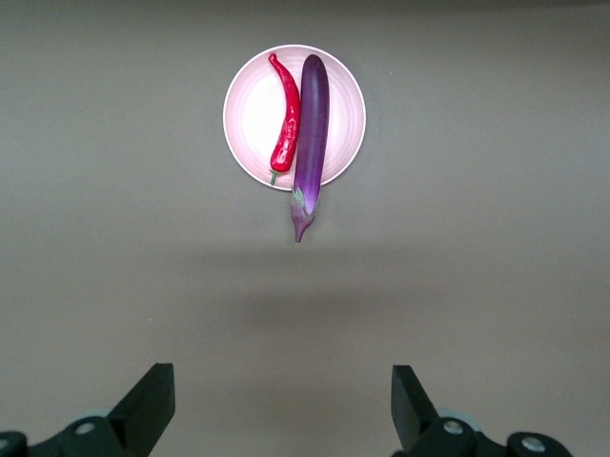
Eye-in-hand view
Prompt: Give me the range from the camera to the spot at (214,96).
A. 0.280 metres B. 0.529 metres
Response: B

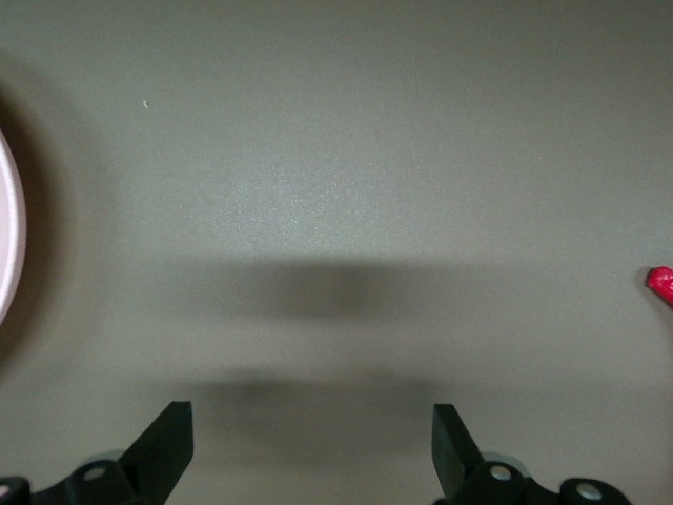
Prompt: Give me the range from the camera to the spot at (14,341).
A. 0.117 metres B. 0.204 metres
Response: B

